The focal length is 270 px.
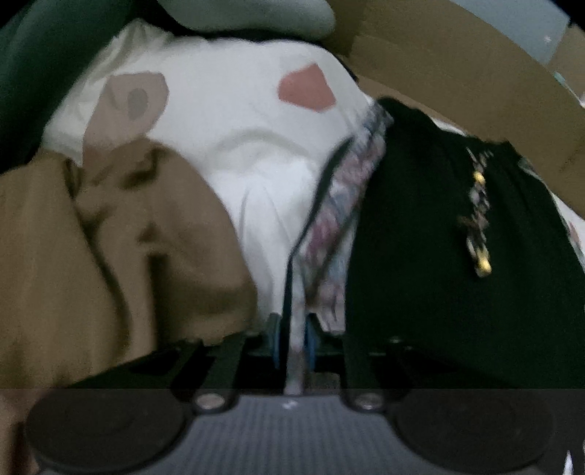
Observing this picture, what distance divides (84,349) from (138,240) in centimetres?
5.6

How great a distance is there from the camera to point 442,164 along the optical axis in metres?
0.24

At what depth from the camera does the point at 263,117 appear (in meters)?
0.21

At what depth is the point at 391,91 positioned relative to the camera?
0.43 m

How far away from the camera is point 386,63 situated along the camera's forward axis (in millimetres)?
401

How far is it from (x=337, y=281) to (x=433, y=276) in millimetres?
83

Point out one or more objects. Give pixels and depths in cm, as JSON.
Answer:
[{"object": "black garment", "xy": [439, 274], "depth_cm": 19.4}, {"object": "bear-print cloth", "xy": [244, 103], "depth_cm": 20.6}, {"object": "bead-tipped drawstring", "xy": [479, 219], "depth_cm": 22.7}, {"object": "crumpled brown cloth", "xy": [110, 256], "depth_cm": 10.1}]

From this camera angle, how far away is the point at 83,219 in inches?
4.18

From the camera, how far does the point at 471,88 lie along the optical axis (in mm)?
351

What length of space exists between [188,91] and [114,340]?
0.21 meters

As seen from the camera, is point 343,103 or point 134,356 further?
point 343,103

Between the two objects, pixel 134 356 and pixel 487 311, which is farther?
pixel 487 311

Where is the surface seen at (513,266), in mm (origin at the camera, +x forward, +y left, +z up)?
(215, -241, -14)

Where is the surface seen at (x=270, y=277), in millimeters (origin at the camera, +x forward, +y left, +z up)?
(178, 13, -16)

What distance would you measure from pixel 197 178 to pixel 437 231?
0.20 metres

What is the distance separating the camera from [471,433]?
3.9cm

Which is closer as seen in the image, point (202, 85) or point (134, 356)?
point (134, 356)

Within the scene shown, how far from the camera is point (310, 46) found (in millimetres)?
248
